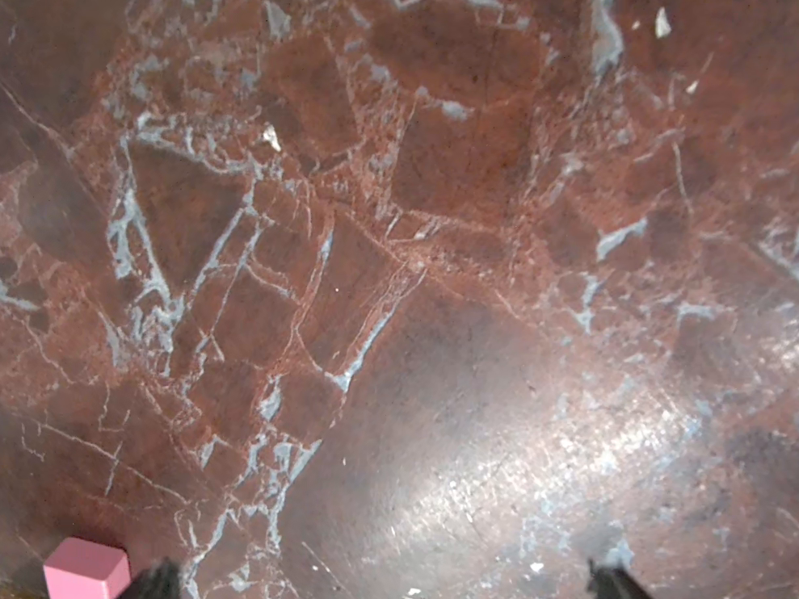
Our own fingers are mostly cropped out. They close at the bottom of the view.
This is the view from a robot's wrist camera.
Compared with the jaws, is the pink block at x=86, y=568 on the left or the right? left
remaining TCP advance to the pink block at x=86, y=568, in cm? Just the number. 8.9
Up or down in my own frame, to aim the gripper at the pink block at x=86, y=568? down
